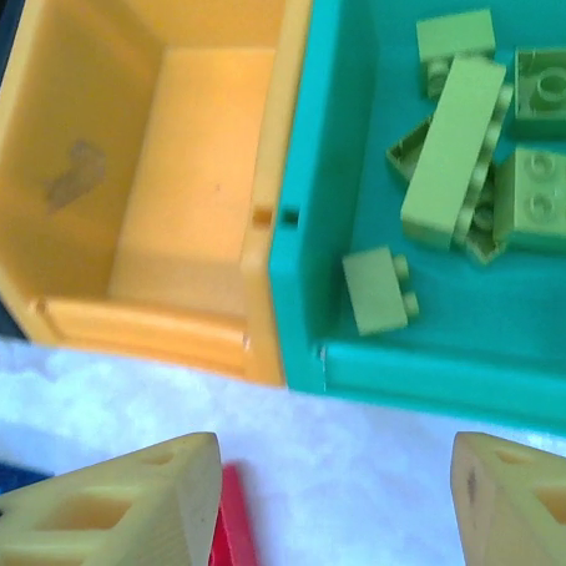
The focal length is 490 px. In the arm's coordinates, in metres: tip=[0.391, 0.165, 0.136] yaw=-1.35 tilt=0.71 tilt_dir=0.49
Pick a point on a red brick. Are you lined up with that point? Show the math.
Red brick: at (233, 515)
Going straight down, the gripper lands at: (398, 416)
Gap right in the picture: about -0.068 m
Gap up in the picture: about -0.040 m
Picture right, in the arm's axes = (cos(yaw), sin(yaw)) = (cos(-1.35), sin(-1.35)) = (0.219, -0.976)
Picture up, in the arm's axes = (-sin(yaw), cos(yaw)) = (0.976, 0.219)
Move = gap right * picture right + gap up * picture up = -0.068 * (0.219, -0.976) + (-0.040) * (0.976, 0.219) = (-0.054, 0.058) m
New position = tip + move = (0.391, 0.165) + (-0.054, 0.058) = (0.337, 0.223) m
Distance to move = sqrt((-0.054)^2 + 0.058^2) = 0.079 m
Lined up (within 0.02 m)? 0.079 >= 0.02, so no
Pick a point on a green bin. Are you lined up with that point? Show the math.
Green bin: at (433, 385)
Going straight down, the gripper lands at: (398, 416)
Gap right in the picture: about 0.017 m
Gap up in the picture: about 0.013 m
Picture right, in the arm's axes = (cos(yaw), sin(yaw)) = (cos(-1.35), sin(-1.35)) = (0.219, -0.976)
Picture up, in the arm's axes = (-sin(yaw), cos(yaw)) = (0.976, 0.219)
Move = gap right * picture right + gap up * picture up = 0.017 * (0.219, -0.976) + 0.013 * (0.976, 0.219) = (0.016, -0.014) m
New position = tip + move = (0.391, 0.165) + (0.016, -0.014) = (0.407, 0.151) m
Distance to move = sqrt(0.016^2 + (-0.014)^2) = 0.021 m
Lined up (within 0.02 m)? 0.021 >= 0.02, so no
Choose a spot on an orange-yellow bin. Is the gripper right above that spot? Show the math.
Orange-yellow bin: at (182, 192)
Going straight down, the gripper lands at: (398, 416)
Gap right in the picture: about -0.105 m
Gap up in the picture: about 0.110 m
Picture right, in the arm's axes = (cos(yaw), sin(yaw)) = (cos(-1.35), sin(-1.35)) = (0.219, -0.976)
Picture up, in the arm's axes = (-sin(yaw), cos(yaw)) = (0.976, 0.219)
Move = gap right * picture right + gap up * picture up = -0.105 * (0.219, -0.976) + 0.110 * (0.976, 0.219) = (0.084, 0.127) m
New position = tip + move = (0.391, 0.165) + (0.084, 0.127) = (0.475, 0.292) m
Distance to move = sqrt(0.084^2 + 0.127^2) = 0.152 m
Lined up (within 0.02 m)? 0.152 >= 0.02, so no
